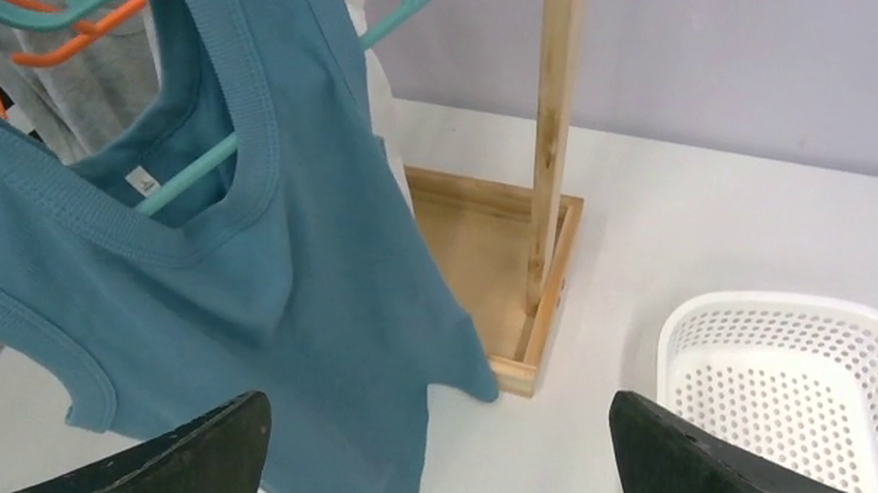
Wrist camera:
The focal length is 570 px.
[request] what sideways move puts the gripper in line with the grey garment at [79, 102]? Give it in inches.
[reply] Left 9.5 inches
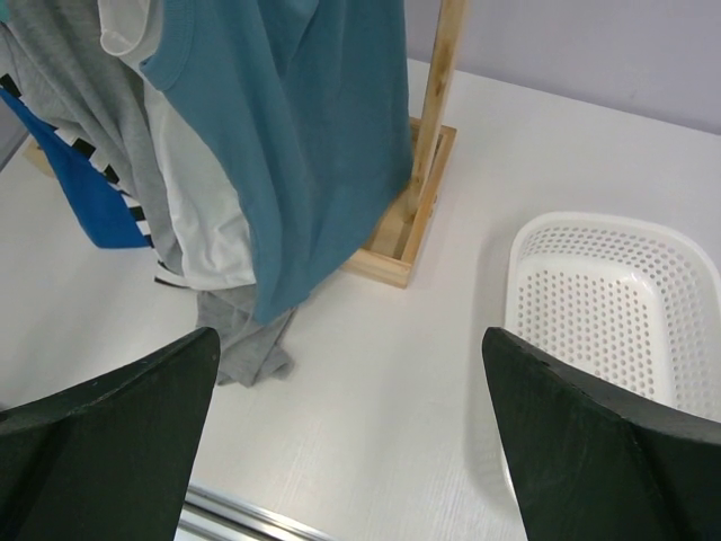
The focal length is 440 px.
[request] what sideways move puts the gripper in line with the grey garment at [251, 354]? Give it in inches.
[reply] Left 5.0 inches
